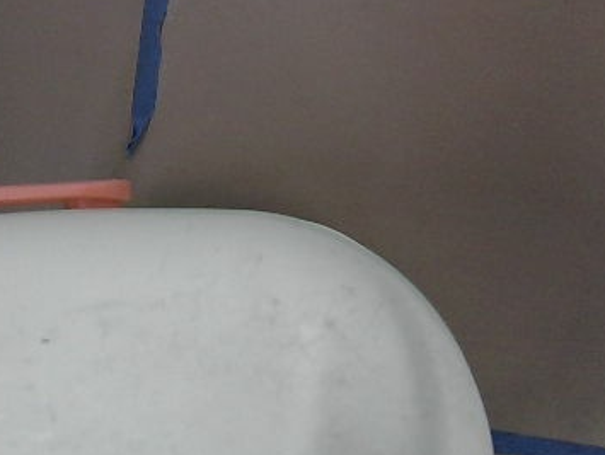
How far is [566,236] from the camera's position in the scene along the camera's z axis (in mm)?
326

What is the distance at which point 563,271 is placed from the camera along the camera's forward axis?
32.7 cm

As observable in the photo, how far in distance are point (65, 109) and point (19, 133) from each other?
0.02m

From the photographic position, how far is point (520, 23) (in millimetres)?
326

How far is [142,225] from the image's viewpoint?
16.3cm

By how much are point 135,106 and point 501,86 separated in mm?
152

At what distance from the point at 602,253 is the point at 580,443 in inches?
3.13

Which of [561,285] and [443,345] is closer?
[443,345]

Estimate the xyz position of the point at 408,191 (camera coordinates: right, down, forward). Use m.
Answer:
(0.044, -0.015, 0.331)

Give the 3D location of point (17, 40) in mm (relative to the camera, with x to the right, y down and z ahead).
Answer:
(-124, -81, 342)

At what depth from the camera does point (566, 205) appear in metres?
0.33

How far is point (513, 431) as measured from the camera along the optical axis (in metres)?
0.33

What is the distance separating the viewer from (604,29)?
324mm

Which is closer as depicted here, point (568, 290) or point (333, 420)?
point (333, 420)

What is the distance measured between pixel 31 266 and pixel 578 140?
24.0 centimetres

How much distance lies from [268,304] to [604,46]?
0.23 metres

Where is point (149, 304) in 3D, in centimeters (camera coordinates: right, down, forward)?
(-3.0, 1.5, 15.2)

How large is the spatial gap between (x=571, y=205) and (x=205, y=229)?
20.8 cm

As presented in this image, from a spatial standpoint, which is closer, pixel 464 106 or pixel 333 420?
pixel 333 420

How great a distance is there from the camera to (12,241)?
161 millimetres

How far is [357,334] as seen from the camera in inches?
5.95
